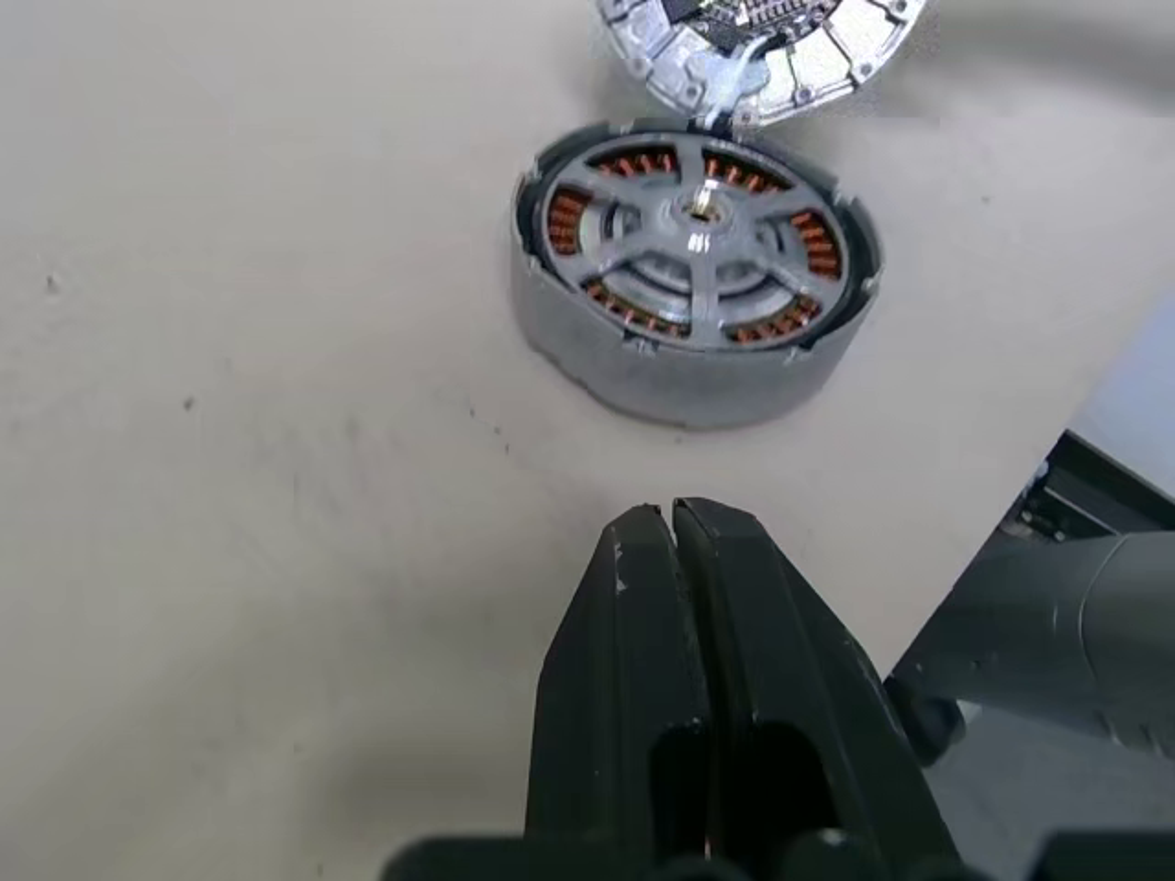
Quick one: is the housing under 6 centimeters wide? (Y/N)
Answer:
N
What's the range from the camera to the housing? Measure in cm. Digits only.
Answer:
15.1
